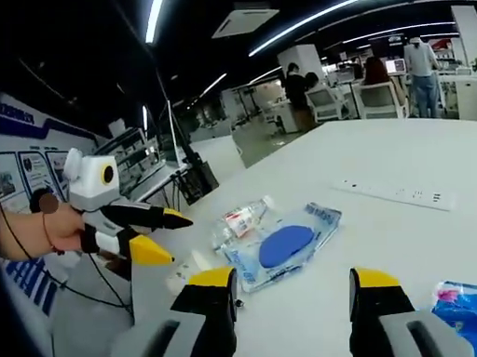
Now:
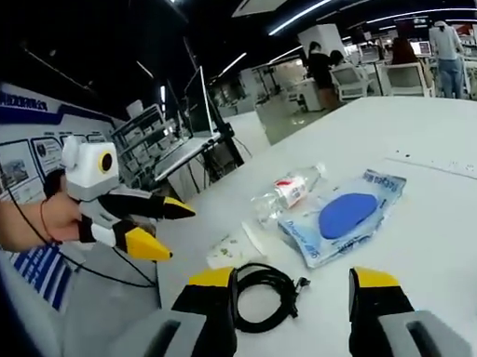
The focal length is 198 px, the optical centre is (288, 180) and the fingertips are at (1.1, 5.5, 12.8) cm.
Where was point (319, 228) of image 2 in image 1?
[258, 257]
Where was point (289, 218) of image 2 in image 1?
[235, 247]
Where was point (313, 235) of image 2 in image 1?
[253, 264]
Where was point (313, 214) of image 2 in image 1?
[256, 244]
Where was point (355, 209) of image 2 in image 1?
[291, 241]
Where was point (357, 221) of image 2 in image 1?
[292, 252]
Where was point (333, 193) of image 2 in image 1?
[276, 225]
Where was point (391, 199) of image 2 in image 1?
[326, 231]
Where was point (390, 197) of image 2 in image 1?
[325, 230]
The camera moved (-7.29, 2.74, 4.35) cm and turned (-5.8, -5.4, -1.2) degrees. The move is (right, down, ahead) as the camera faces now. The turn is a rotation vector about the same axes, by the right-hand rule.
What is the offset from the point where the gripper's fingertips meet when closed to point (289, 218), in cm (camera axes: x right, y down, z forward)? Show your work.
Same point in image 1: (235, 247)
Lens distortion: too large to triangulate
Estimated depth: about 36.1 cm
Right of the camera = (x - centre x) * depth / focal length = (289 - 288) * 36.1 / 198 = 0.2 cm
Down from the camera = (y - centre y) * depth / focal length = (218 - 180) * 36.1 / 198 = 6.9 cm
Offset = (right, down, depth) - fingertips = (0.2, 6.9, 36.1) - (1.1, 5.5, 12.8) = (-0.9, 1.4, 23.3) cm
Between the fingers? no
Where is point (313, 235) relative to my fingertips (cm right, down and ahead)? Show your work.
Same point in image 1: (253, 264)
Lens distortion: too large to triangulate
Estimated depth: about 30.0 cm
Right of the camera: about 3.9 cm
Down from the camera: about 8.7 cm
Offset = (right, down, depth) - fingertips = (3.9, 8.7, 30.0) - (1.1, 5.5, 12.8) = (2.8, 3.2, 17.2) cm
Between the fingers? no
